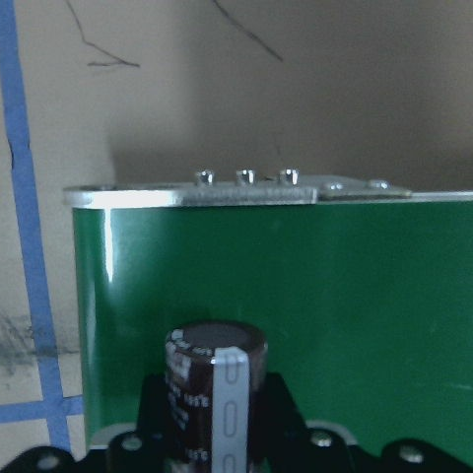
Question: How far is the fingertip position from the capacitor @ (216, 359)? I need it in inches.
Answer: Roughly 1.6 inches.

